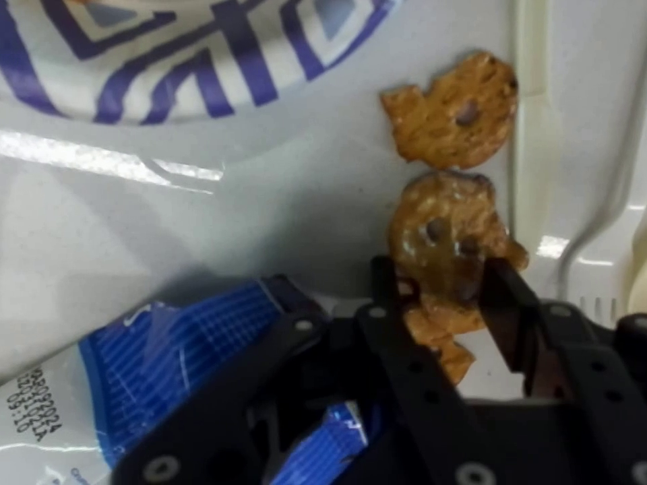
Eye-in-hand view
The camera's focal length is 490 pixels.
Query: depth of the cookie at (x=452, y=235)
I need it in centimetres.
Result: roughly 15.7 centimetres
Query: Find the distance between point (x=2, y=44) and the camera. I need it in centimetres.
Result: roughly 10.8 centimetres
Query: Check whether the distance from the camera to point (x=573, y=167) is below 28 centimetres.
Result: yes
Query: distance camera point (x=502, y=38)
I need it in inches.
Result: roughly 5.9 inches
